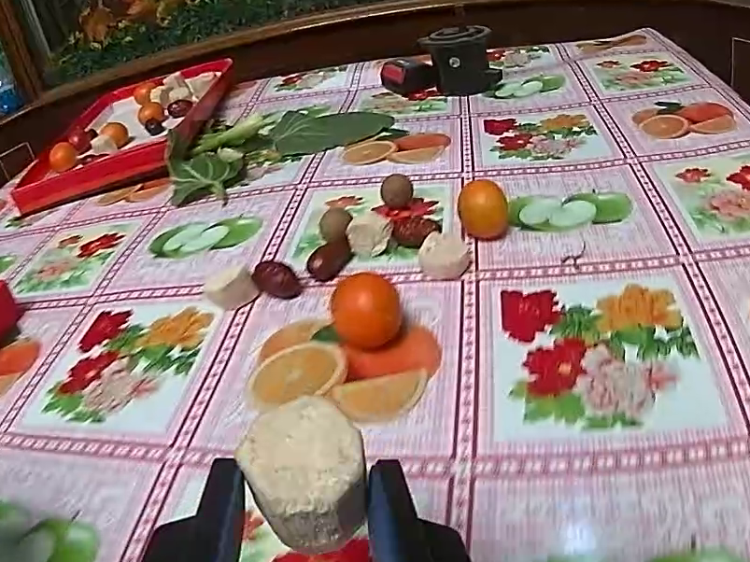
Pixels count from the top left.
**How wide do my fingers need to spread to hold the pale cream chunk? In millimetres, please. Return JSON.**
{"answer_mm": 24}

